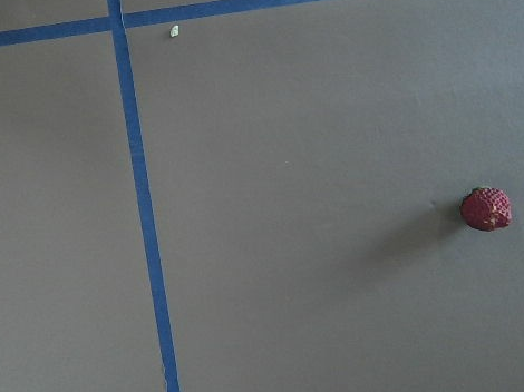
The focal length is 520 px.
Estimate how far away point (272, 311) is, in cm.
37.9
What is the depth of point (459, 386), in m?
0.39
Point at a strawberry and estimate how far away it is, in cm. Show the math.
Location: (486, 211)
Edges: (485, 187), (485, 231)
Span in pixels = 231 - 187 = 44 px
Real span: about 3.0 cm
Depth = focal length * real span / span in pixels = 520 * 3.0 / 44 = 35.5 cm
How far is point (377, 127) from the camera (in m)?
0.37
